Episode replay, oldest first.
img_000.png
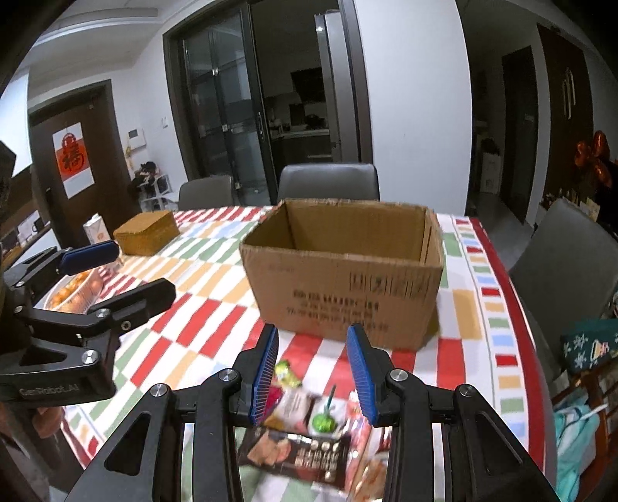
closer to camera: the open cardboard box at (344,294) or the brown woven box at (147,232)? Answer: The open cardboard box is closest.
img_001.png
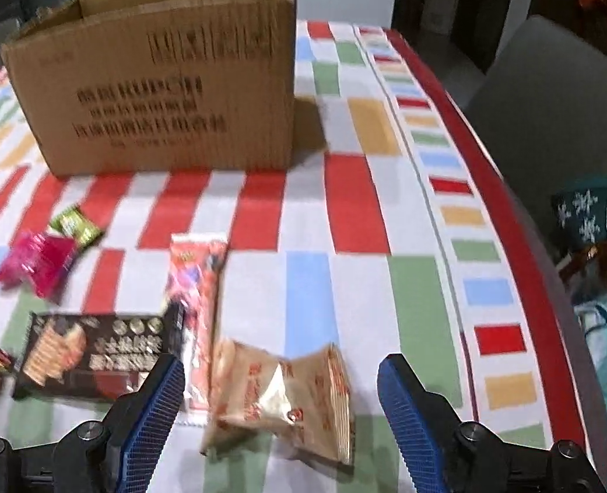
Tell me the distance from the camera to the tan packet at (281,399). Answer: The depth is 14.7 centimetres.
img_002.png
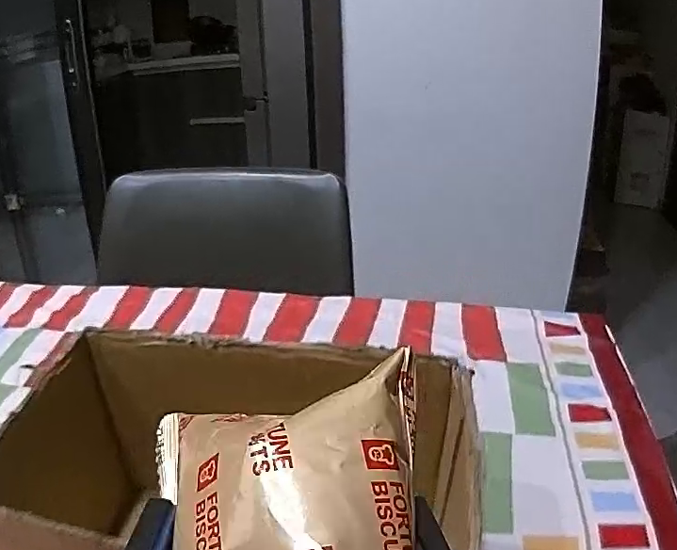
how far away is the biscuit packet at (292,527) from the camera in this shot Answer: Depth: 9.0 centimetres.
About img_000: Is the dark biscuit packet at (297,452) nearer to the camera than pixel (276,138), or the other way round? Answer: The dark biscuit packet at (297,452), by the look of it.
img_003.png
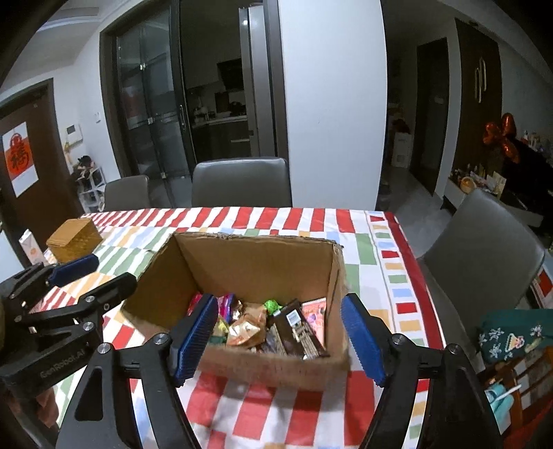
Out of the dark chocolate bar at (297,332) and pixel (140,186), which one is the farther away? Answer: Probably pixel (140,186).
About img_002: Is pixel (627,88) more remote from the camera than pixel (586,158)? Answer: yes
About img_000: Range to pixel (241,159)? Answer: I'd say 170.2 centimetres.
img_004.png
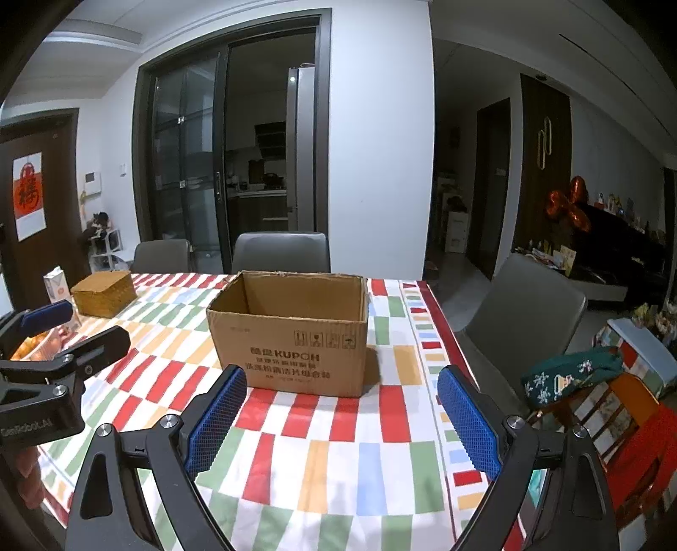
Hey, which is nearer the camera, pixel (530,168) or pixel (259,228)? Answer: Pixel (530,168) is closer.
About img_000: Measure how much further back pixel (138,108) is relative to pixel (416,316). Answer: Roughly 122.5 centimetres.
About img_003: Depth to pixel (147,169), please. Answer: I'd estimate 160.5 centimetres.
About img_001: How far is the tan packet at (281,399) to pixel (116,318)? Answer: I get 10.9 centimetres.
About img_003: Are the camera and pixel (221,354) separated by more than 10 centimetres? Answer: yes
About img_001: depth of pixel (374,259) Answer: 24.9 centimetres from the camera.
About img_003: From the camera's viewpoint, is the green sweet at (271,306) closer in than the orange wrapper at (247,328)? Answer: no
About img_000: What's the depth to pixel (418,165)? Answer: Roughly 119.7 centimetres.
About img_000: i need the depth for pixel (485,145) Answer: That's 241.6 centimetres.
